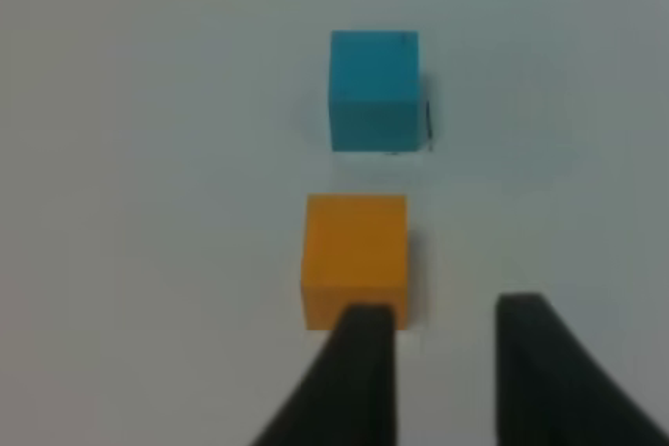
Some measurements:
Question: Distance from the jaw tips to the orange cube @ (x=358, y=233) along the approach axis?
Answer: 23 centimetres.

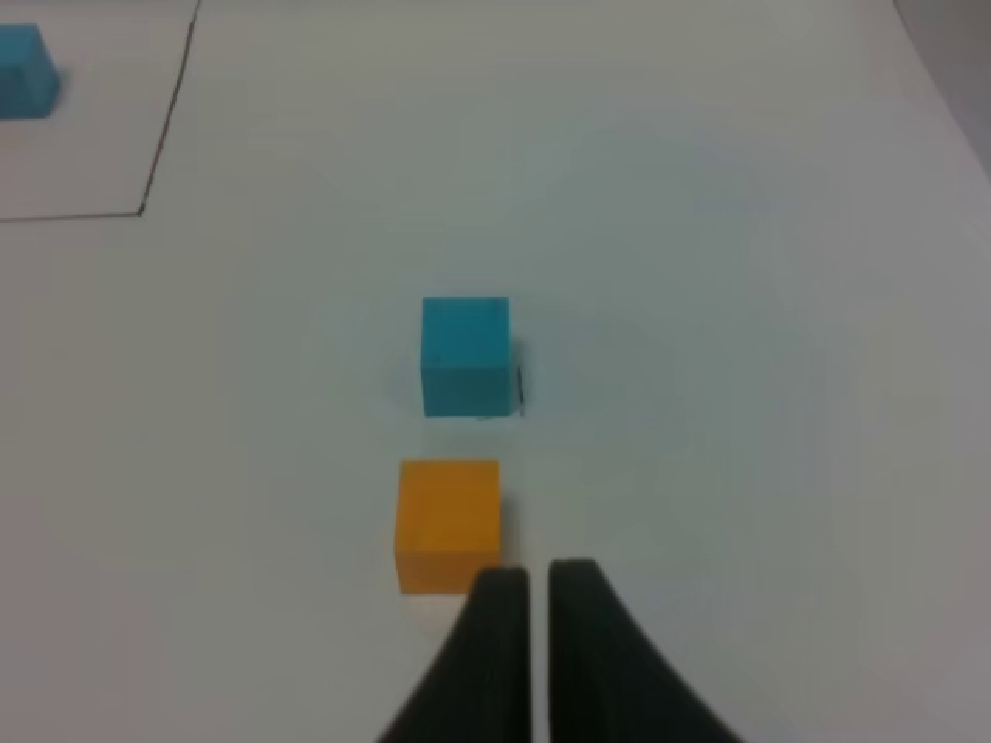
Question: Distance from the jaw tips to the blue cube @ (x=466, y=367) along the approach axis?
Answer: 28 centimetres.

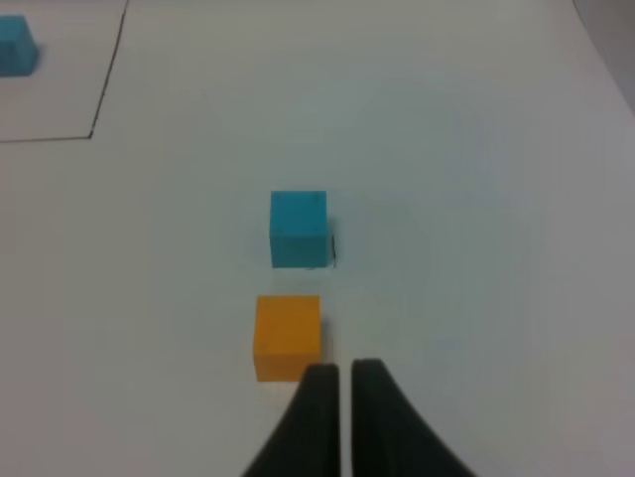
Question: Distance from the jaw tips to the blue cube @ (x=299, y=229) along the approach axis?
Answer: 29 centimetres.

